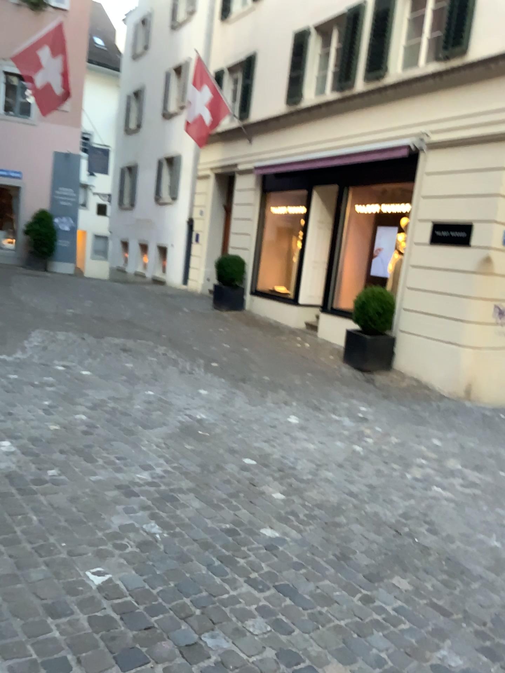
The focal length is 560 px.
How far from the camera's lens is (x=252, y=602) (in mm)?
2262

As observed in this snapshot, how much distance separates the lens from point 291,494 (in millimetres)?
3549

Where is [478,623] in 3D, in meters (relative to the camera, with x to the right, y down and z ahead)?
(1.00, 1.29, 2.48)

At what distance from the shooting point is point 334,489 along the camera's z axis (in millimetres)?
3789

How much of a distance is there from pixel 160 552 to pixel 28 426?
171 centimetres

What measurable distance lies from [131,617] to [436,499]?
262 cm

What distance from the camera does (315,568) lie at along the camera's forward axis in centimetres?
265

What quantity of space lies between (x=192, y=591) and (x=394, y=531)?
1.49 m

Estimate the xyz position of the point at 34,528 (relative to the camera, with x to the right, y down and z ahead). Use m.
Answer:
(-0.96, 0.88, 2.48)

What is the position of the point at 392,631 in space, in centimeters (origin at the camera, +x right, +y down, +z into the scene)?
(57, 122, 228)

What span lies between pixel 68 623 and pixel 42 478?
119 centimetres

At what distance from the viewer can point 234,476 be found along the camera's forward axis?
368 cm

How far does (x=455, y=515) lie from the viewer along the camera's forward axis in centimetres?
375

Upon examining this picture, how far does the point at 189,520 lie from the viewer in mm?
2881

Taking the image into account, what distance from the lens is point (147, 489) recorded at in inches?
125

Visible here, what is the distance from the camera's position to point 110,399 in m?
4.80
